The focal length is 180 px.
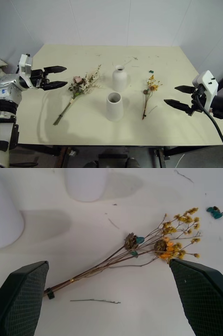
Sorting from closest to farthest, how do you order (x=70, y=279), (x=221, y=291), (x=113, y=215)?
1. (x=221, y=291)
2. (x=70, y=279)
3. (x=113, y=215)

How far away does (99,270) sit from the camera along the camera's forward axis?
0.263m

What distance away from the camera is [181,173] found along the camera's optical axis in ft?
1.417

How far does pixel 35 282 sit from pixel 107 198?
0.976 ft

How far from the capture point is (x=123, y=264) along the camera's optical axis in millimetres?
281

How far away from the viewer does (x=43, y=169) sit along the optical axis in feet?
1.202

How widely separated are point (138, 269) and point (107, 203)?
5.73 inches

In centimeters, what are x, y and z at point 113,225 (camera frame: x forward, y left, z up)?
(32.0, -0.3, 4.7)

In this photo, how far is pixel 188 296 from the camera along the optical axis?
0.288 feet

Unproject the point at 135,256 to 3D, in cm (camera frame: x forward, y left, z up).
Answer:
(28.5, -3.6, -0.6)

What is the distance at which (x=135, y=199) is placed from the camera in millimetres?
360

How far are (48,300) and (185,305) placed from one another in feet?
0.617

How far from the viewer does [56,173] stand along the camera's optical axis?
1.205 feet

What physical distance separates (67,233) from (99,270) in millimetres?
87

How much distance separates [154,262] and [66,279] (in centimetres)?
13.7

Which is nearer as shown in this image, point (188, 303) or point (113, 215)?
point (188, 303)

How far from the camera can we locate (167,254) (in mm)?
276

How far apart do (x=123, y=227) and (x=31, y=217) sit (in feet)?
0.529

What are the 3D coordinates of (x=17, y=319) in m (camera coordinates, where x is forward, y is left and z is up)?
(0.061, 0.033, -0.024)

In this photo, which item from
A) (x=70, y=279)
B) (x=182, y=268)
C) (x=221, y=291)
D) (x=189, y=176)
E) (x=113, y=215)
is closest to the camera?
(x=221, y=291)

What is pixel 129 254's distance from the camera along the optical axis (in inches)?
11.43

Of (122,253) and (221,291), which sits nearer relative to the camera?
(221,291)
